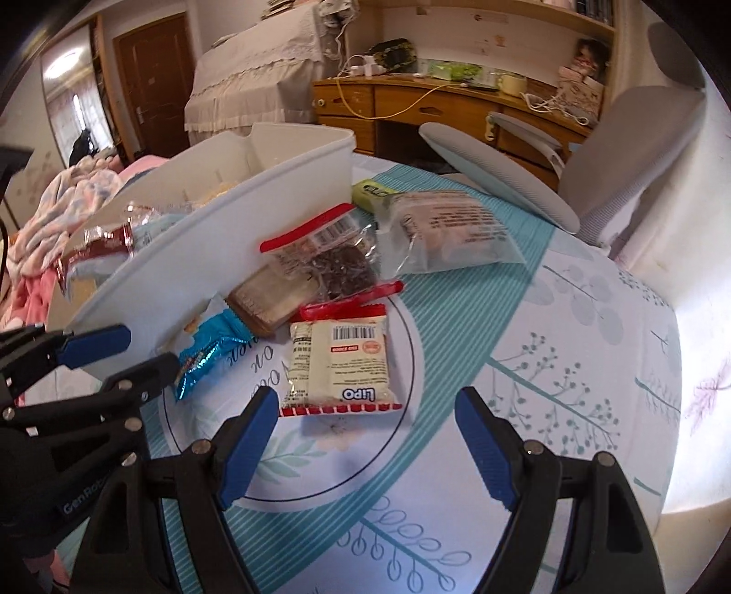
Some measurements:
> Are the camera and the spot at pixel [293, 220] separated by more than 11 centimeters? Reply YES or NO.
YES.
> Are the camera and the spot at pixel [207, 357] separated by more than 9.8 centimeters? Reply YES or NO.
YES.
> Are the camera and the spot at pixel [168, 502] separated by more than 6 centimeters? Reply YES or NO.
YES.
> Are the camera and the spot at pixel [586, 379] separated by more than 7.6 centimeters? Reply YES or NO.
YES.
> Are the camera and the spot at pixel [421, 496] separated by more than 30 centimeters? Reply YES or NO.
NO.
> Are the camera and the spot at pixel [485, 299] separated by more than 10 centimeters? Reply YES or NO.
YES.
